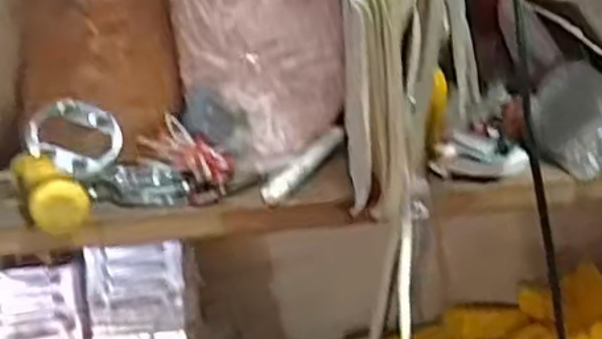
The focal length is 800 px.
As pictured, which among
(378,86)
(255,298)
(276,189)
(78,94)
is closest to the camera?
(378,86)

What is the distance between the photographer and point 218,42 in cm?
51.5

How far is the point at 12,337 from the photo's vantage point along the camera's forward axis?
0.507m

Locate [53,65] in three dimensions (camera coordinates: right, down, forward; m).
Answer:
(-0.150, -0.063, 0.524)

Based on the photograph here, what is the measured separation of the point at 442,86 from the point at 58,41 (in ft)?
0.774

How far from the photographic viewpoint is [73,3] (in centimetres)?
51.3

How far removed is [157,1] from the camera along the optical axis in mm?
533

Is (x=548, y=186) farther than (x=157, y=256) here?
No

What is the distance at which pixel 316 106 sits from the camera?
0.531m

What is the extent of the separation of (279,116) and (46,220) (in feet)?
0.549

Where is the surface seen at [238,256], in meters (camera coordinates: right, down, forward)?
(-0.055, 0.078, 0.731)

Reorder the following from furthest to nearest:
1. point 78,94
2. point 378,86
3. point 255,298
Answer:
point 255,298, point 78,94, point 378,86

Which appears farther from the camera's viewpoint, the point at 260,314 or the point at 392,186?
the point at 260,314

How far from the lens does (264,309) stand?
741mm

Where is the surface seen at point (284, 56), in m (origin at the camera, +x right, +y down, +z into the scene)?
(-0.009, -0.071, 0.518)

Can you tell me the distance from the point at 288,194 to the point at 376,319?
3.61 inches

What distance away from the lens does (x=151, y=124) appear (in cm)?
52.8

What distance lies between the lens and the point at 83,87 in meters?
0.519

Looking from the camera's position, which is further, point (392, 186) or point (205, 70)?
point (205, 70)

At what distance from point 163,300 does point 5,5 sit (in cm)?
20.1

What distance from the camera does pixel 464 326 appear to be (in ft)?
2.319

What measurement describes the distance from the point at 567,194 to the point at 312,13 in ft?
0.647

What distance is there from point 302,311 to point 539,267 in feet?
0.735
